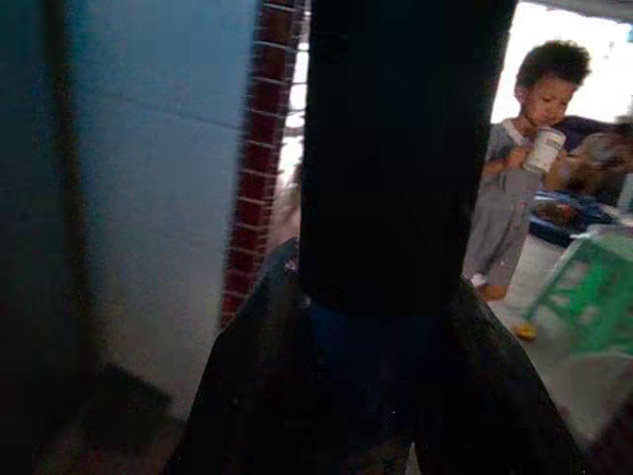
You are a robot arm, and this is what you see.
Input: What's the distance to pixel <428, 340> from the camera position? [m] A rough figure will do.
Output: 0.07 m
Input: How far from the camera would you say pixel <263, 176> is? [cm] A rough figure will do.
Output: 63 cm
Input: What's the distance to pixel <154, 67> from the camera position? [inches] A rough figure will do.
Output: 25 in
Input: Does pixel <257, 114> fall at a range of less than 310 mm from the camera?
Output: no
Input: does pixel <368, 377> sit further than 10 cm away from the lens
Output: no
